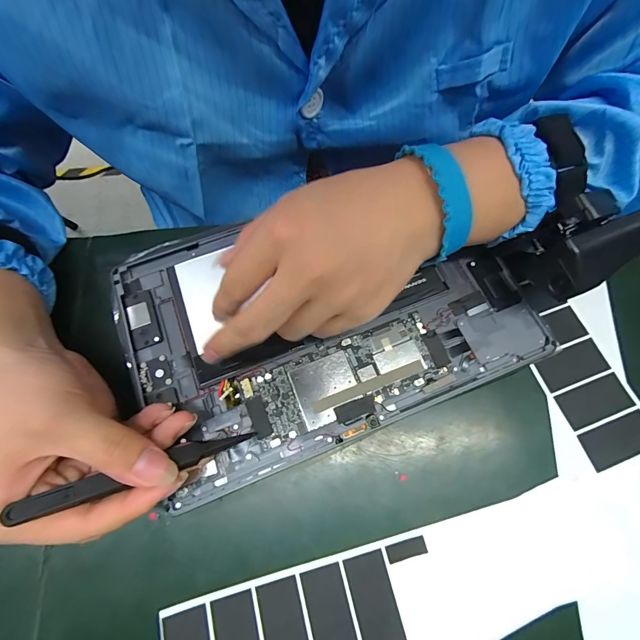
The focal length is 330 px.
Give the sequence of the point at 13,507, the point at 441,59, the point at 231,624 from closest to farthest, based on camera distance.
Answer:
the point at 13,507 → the point at 231,624 → the point at 441,59

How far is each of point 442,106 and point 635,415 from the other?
0.252 metres

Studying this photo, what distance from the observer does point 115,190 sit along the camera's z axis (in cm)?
121.4

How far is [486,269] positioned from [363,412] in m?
0.132

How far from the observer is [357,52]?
8.22 inches

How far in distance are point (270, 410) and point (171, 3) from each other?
9.58 inches

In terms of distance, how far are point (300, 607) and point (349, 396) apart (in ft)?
0.407

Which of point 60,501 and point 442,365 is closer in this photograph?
point 60,501

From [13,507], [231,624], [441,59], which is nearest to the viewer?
[13,507]

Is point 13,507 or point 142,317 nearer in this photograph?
point 13,507

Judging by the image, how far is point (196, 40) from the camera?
0.206 m

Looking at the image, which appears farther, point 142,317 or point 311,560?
point 142,317

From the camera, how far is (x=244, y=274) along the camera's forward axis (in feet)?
0.546

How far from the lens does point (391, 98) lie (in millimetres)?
237

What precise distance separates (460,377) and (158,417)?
0.586 feet

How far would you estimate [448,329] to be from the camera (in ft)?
0.729

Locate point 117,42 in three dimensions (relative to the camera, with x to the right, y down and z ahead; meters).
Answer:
(-0.116, -0.159, 0.192)

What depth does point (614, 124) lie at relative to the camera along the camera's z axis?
7.01 inches

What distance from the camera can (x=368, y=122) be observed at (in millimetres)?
248

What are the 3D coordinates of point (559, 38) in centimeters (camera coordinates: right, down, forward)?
(13.9, -16.4, 19.5)

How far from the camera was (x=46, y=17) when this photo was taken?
0.176 meters

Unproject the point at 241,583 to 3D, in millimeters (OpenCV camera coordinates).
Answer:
(-47, 157, 200)

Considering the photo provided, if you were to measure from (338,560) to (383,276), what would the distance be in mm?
172
